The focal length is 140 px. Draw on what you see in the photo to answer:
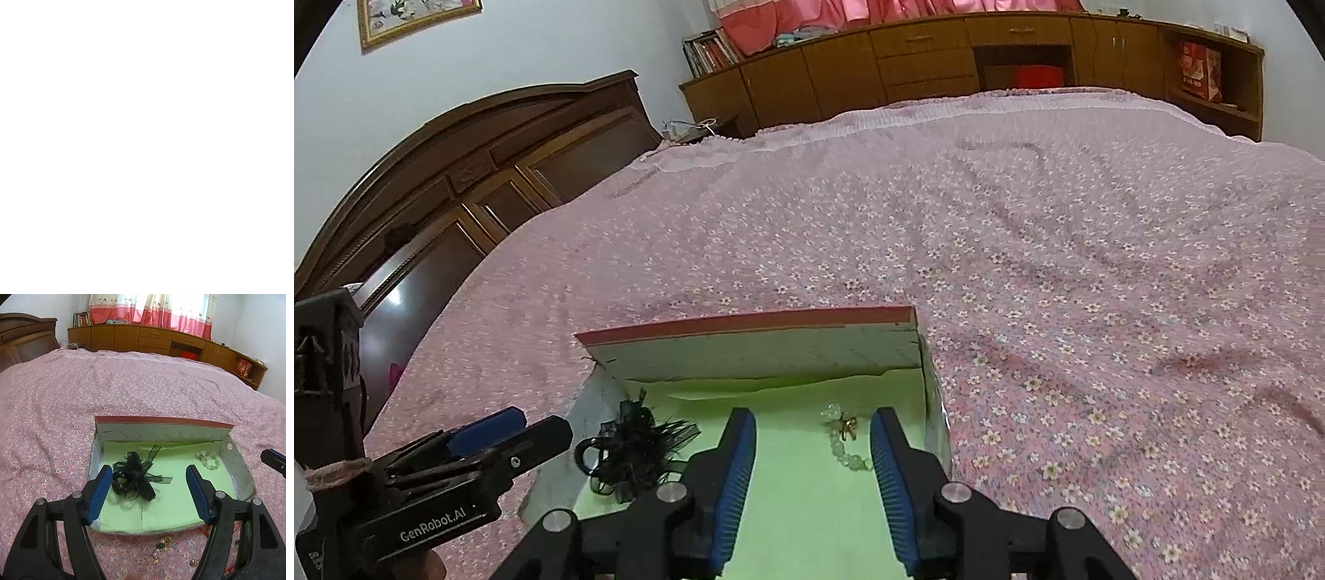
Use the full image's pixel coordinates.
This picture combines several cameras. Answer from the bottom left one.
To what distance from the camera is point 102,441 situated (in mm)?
237

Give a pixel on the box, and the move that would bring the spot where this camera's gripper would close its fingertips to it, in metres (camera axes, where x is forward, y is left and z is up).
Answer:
[239, 468], offset (0.097, -0.201, -0.036)

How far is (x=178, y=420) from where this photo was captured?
0.720 ft

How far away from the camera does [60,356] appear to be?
0.726 metres

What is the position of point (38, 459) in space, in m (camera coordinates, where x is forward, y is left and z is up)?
(0.215, 0.216, -0.048)

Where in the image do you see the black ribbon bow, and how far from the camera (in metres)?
(135, 478), 0.187 metres

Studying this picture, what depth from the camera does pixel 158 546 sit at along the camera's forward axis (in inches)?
5.94

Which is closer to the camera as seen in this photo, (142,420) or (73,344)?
(142,420)

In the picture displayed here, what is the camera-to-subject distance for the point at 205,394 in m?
0.464

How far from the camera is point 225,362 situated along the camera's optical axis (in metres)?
2.044

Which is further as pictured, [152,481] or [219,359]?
[219,359]

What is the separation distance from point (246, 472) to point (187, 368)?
82.8 centimetres

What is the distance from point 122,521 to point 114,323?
2725 mm

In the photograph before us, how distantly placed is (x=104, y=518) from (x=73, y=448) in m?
0.149

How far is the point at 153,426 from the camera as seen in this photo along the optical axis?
0.222 m

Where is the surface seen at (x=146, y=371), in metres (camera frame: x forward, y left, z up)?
(0.522, -0.014, 0.273)

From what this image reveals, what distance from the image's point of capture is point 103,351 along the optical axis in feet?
3.573

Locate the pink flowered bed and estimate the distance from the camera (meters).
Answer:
[61,426], 0.291 meters

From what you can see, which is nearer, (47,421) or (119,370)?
(47,421)

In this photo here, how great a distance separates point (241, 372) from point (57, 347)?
10.060 ft
